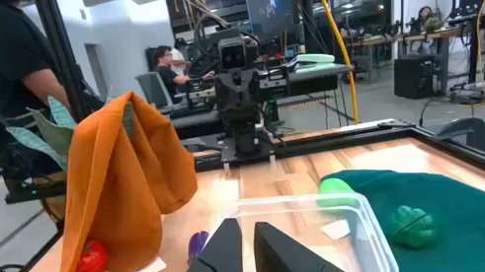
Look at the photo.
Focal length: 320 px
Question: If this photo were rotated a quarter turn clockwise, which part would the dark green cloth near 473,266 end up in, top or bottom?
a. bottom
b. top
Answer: a

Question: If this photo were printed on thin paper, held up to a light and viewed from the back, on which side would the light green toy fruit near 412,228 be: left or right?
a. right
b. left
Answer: b

